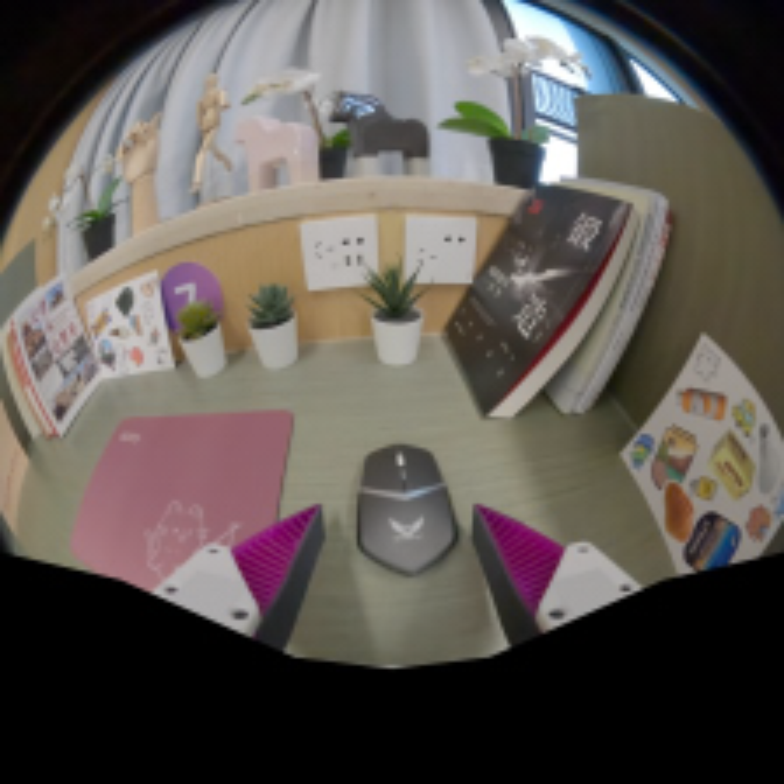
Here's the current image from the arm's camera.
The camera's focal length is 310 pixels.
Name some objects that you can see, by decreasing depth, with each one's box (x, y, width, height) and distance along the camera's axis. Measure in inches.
- white power outlet: [406, 214, 70, 70], 13.5 in
- small potted succulent: [175, 301, 53, 77], 13.1 in
- white power outlet: [301, 214, 77, 76], 13.0 in
- purple round sign: [161, 262, 63, 70], 12.9 in
- small potted succulent: [248, 284, 50, 84], 12.8 in
- small potted succulent: [360, 259, 67, 105], 12.7 in
- black book: [444, 186, 193, 230], 9.3 in
- pink mouse pad: [70, 410, 224, 182], 8.2 in
- black computer mouse: [357, 444, 101, 130], 7.3 in

